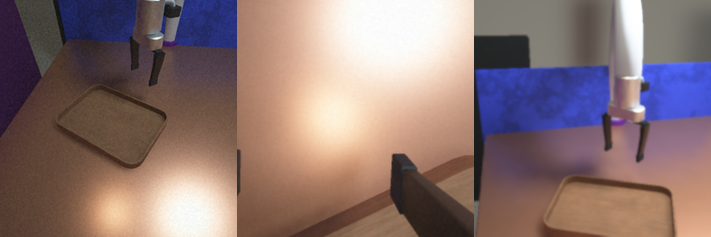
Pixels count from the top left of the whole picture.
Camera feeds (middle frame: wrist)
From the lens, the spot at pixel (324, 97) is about 8.8 in away.
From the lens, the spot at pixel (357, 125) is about 9.1 in away.
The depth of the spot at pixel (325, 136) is 9.1 in.
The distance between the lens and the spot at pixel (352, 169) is 9.4 in.
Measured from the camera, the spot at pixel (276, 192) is 9.2 in away.
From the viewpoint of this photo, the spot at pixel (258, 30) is 8.1 in away.
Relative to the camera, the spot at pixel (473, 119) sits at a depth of 9.6 in.
